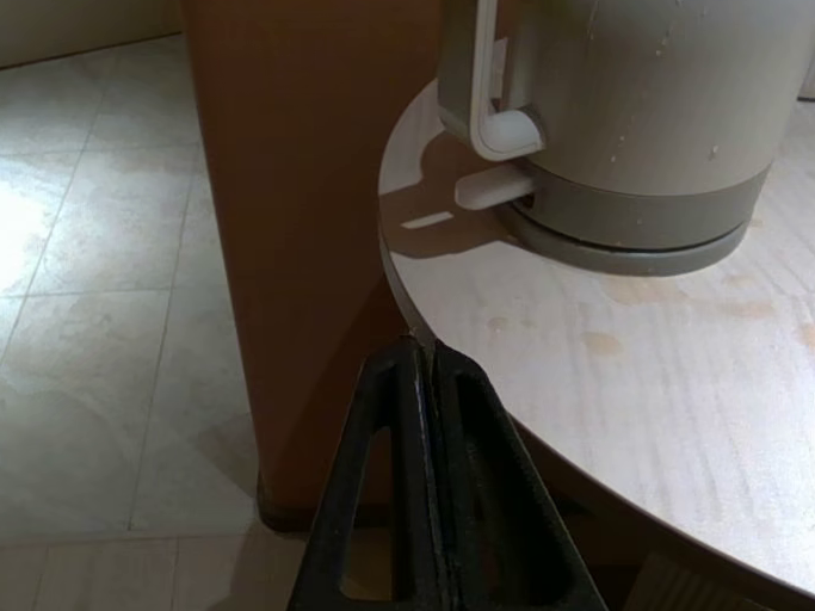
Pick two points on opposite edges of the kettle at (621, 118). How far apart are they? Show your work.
Actual size ≈ 16.3 cm
Edges: (442, 118), (788, 118)
Size in pixels = 788 - 442 = 346 px
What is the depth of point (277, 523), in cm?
117.6
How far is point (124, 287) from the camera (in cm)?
157.2
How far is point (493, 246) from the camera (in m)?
0.431
